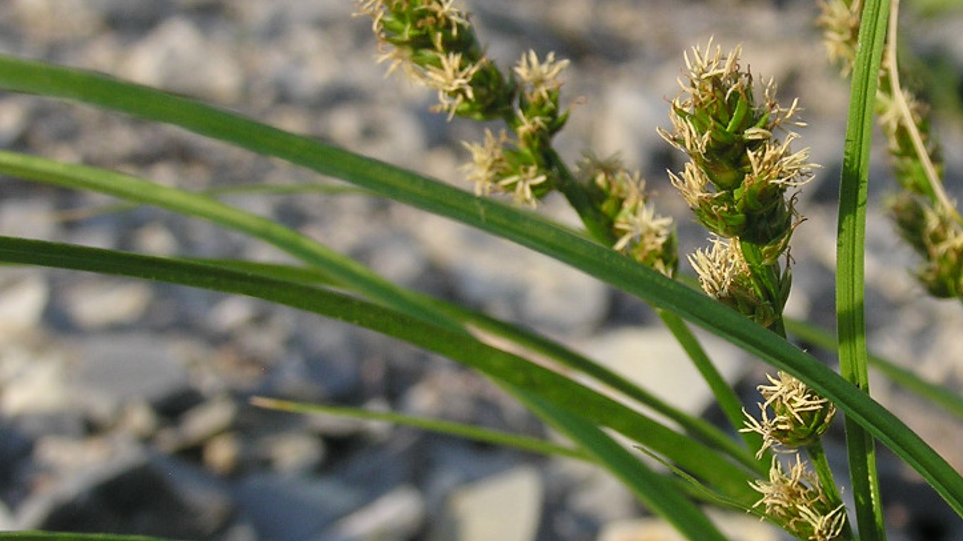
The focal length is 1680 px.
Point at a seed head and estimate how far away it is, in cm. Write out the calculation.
Position in the image: (735, 152)
Opposite edges: (702, 49), (773, 257)
Size in pixels = sqrt((773 - 702)^2 + (257 - 49)^2) = 220 px
Physical size: about 1.5 cm
Depth = focal length * physical size / size in pixels = 1680 * 1.5 / 220 = 11.5 cm
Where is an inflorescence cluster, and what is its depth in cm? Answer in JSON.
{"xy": [910, 156], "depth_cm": 15.1}
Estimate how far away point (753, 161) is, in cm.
11.2
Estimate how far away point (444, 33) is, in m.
0.125
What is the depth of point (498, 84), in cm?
12.6
